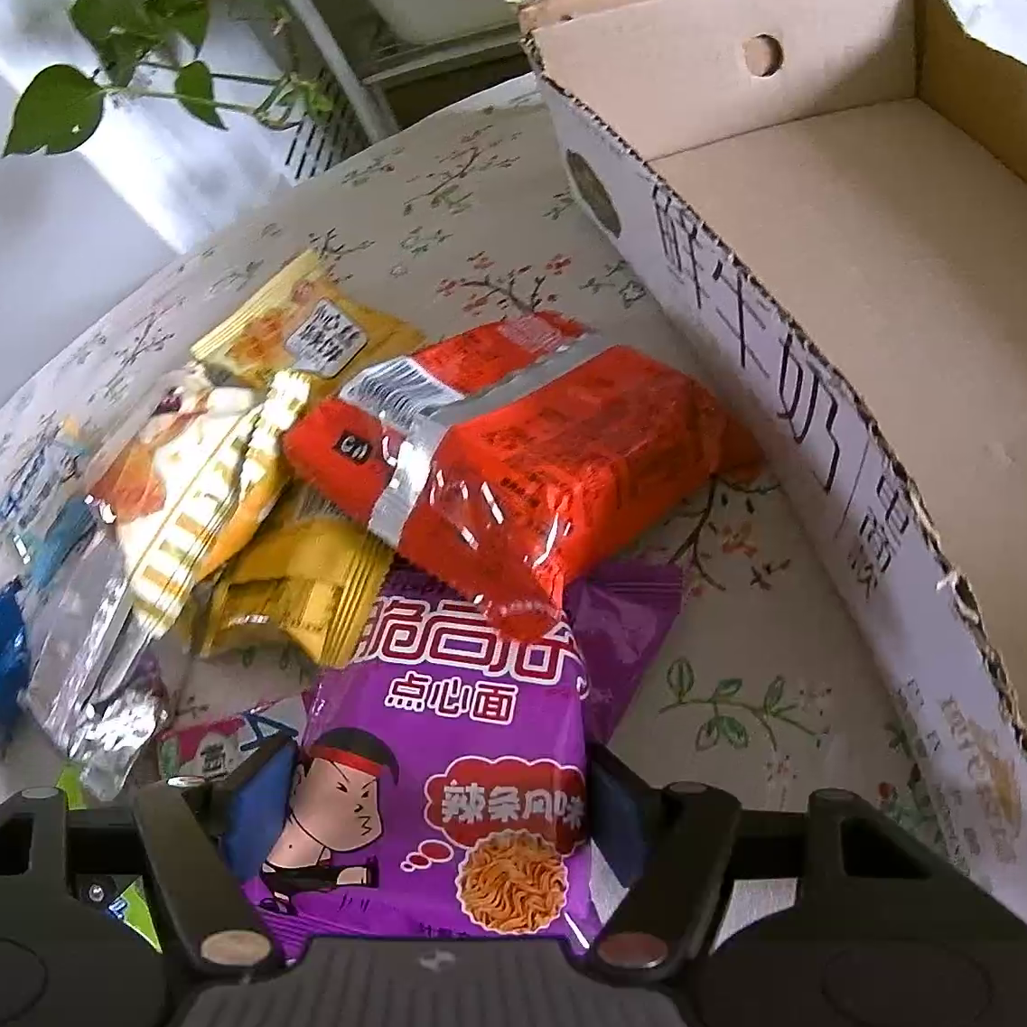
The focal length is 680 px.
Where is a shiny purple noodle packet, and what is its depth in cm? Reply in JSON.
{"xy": [456, 758], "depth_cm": 12.3}
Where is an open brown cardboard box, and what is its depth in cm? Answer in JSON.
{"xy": [908, 342], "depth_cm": 15.6}
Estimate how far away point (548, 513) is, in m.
0.141
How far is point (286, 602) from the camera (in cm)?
17.5
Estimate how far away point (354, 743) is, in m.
0.127
